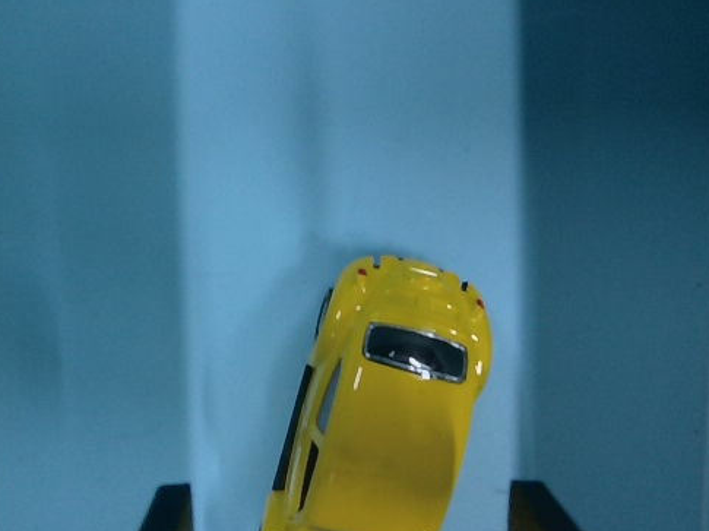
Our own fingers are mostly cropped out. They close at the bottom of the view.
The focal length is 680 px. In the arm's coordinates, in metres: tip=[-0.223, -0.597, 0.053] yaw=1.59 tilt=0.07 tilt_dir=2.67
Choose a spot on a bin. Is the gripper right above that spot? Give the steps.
Bin: pixel (63, 209)
Where the gripper would land: (347, 504)
Error right in the image: about -0.077 m
Error up in the image: about 0.074 m
Image right, in the arm's axes = (cos(yaw), sin(yaw)) = (cos(1.59), sin(1.59)) = (-0.019, 1.000)
Image up, in the arm's axes = (-sin(yaw), cos(yaw)) = (-1.000, -0.019)
Move = error right * image right + error up * image up = -0.077 * (-0.019, 1.000) + 0.074 * (-1.000, -0.019) = (-0.073, -0.078) m
New position = tip + move = (-0.223, -0.597) + (-0.073, -0.078) = (-0.296, -0.675) m
Distance to move = sqrt((-0.073)^2 + (-0.078)^2) = 0.107 m
Lined up (within 0.02 m)? 0.107 >= 0.02, so no
